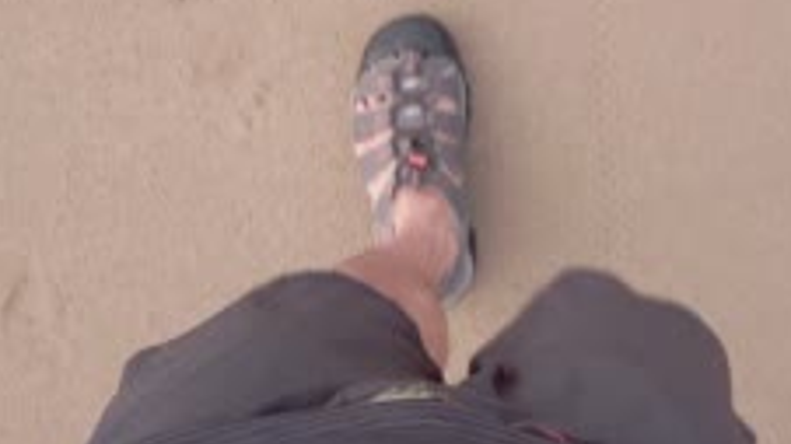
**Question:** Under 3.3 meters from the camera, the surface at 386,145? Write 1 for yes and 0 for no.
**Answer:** 1

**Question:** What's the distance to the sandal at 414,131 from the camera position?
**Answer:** 1.90 meters.

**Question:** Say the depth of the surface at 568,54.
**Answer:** 1.94 meters.

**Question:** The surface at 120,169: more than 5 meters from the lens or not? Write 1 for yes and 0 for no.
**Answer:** 0

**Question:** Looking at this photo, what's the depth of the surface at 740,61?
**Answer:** 1.93 meters.

